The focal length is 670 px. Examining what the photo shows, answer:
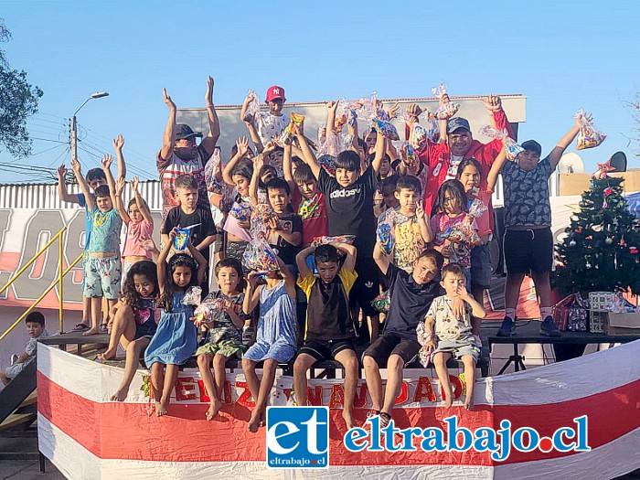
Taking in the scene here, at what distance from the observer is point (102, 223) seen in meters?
7.41

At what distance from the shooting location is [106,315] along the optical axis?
25.6 feet

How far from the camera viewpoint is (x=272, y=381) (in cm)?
540

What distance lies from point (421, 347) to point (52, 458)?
4125 millimetres

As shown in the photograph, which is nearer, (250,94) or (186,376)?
(186,376)

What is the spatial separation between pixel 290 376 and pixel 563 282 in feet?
10.5

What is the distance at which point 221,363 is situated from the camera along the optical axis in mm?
5523

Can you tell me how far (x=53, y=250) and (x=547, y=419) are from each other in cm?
998

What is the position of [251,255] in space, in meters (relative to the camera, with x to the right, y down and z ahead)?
(-0.58, 0.13, 5.67)

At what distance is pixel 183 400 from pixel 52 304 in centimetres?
755

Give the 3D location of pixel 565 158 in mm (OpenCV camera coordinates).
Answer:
(6605, -2189, 17984)

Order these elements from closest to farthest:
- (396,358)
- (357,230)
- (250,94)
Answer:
(396,358) < (357,230) < (250,94)

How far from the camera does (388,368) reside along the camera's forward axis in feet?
17.0

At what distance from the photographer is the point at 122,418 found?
5801 mm

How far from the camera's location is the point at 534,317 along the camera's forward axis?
9.62m

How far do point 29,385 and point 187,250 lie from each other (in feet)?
9.25

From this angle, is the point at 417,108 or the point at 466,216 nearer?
the point at 466,216

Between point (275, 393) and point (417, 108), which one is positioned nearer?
point (275, 393)

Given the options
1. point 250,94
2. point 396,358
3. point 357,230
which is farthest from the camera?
point 250,94

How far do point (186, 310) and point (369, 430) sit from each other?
6.14 feet

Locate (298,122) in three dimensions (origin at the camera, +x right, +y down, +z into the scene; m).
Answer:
(-0.21, -1.17, 6.64)

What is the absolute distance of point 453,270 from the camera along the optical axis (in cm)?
532

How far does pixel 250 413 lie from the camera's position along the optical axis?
5.55 m
